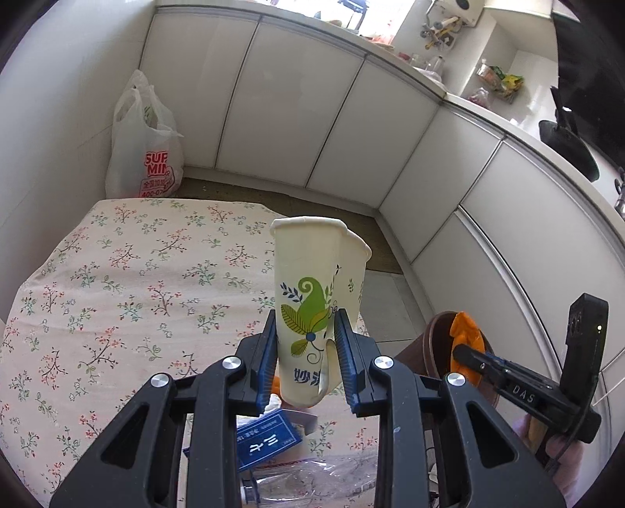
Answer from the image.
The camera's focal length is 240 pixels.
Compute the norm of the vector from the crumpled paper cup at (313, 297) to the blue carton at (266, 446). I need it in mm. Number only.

182

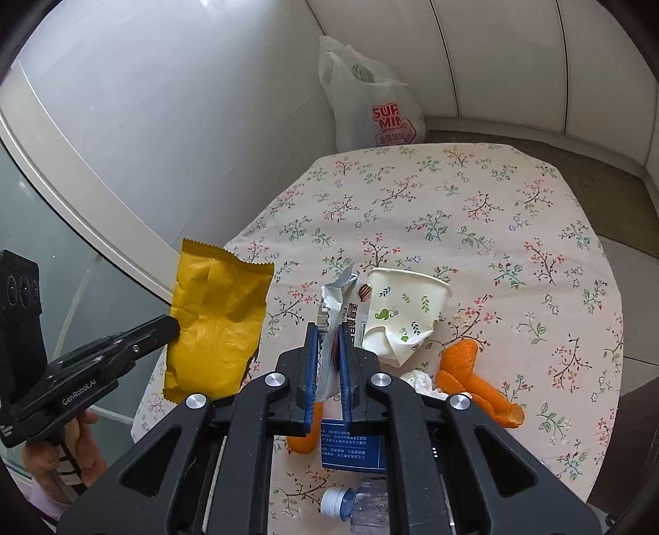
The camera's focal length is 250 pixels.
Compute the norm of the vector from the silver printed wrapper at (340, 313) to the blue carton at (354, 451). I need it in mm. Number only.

110

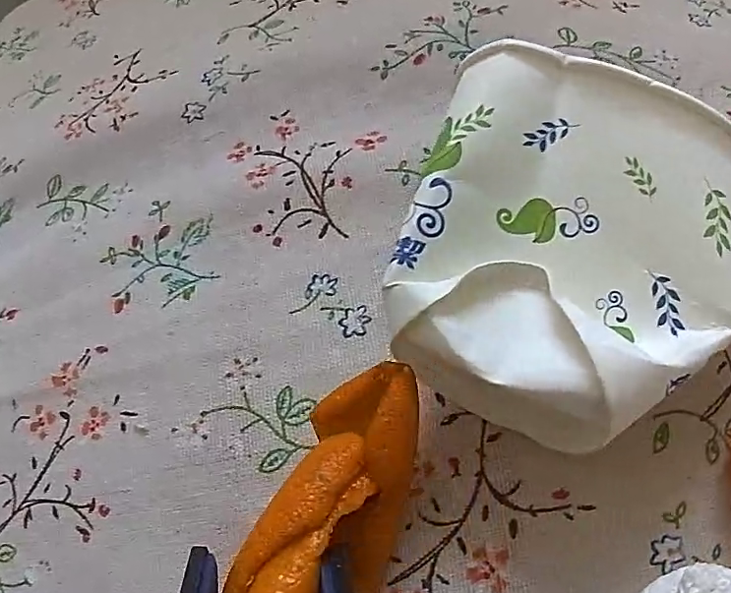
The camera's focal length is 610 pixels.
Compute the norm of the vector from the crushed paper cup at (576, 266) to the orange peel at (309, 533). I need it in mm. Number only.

73

